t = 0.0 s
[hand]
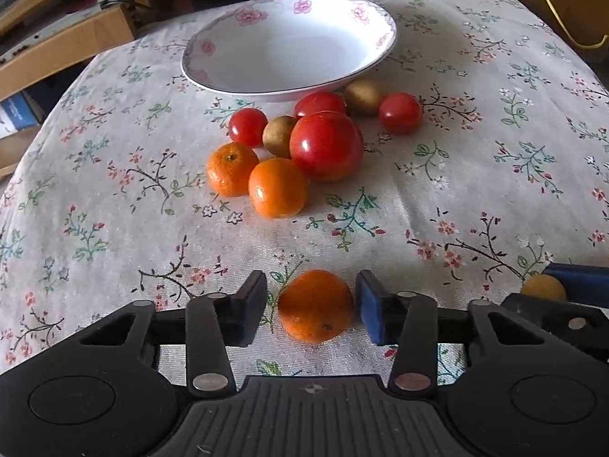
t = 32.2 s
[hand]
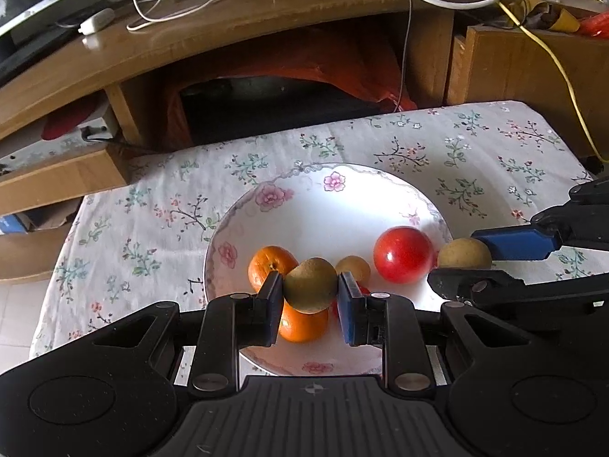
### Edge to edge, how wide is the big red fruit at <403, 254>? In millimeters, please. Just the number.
41

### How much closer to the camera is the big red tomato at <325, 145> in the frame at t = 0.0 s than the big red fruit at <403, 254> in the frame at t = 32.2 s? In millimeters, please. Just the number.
36

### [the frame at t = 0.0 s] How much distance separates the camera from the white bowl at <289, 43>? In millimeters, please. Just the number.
290

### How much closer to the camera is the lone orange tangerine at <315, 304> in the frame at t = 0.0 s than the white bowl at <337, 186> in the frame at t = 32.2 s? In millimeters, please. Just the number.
161

